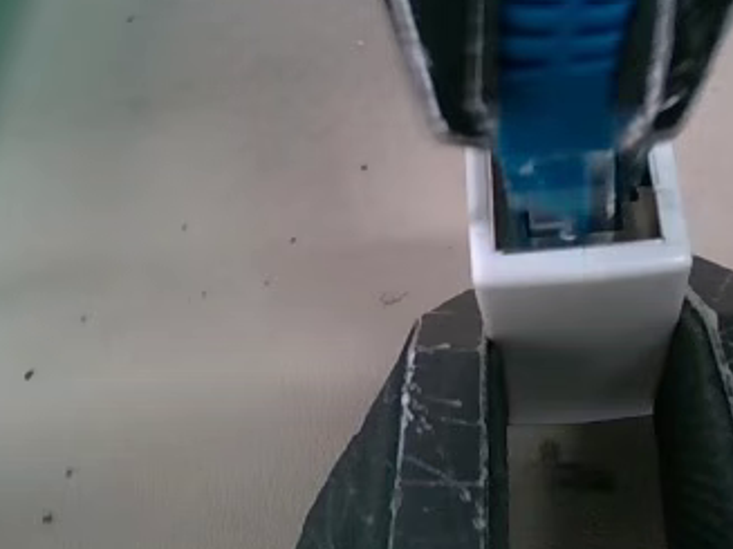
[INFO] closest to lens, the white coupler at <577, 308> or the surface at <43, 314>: The white coupler at <577, 308>
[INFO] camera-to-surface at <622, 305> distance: 75 mm
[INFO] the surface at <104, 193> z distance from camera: 127 mm
